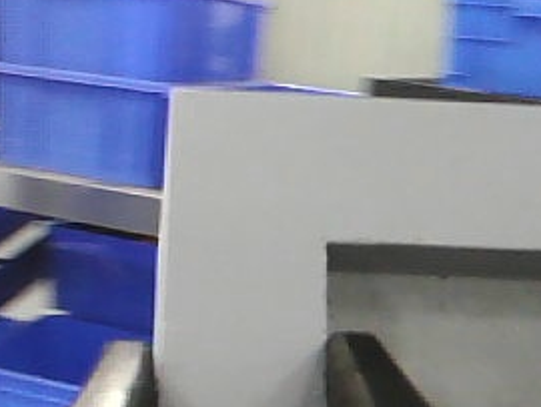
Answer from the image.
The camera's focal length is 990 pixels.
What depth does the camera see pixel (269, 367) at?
124 mm, roughly.

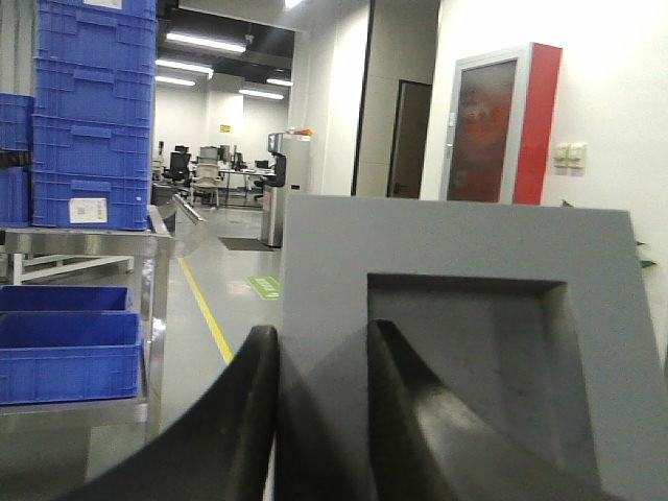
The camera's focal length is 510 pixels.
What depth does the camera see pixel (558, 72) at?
2771 mm, roughly.

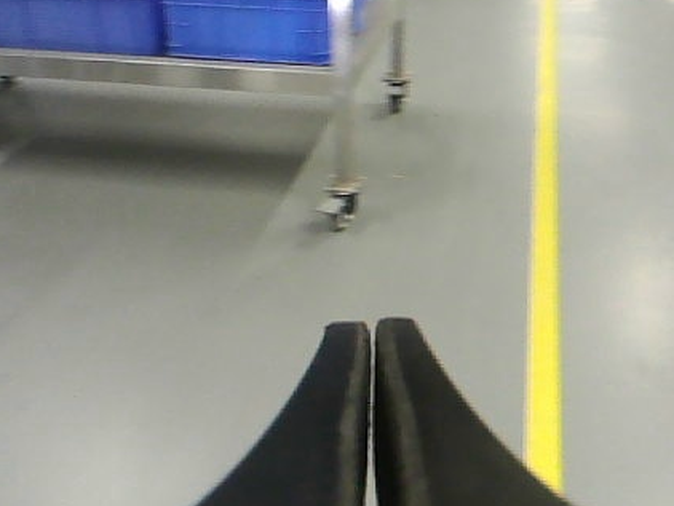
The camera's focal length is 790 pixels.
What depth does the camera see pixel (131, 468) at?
1331 mm, roughly.

